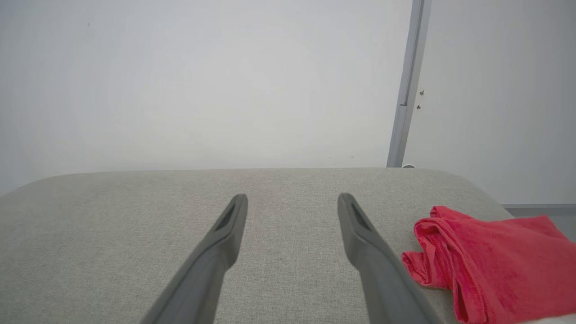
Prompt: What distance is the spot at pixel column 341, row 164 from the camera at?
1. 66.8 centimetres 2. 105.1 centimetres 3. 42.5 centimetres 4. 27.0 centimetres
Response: 1. 66.8 centimetres

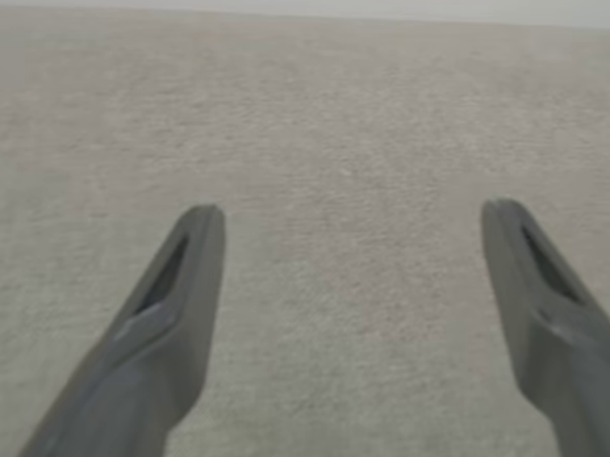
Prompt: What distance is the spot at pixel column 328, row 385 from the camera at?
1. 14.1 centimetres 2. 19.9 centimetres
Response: 2. 19.9 centimetres

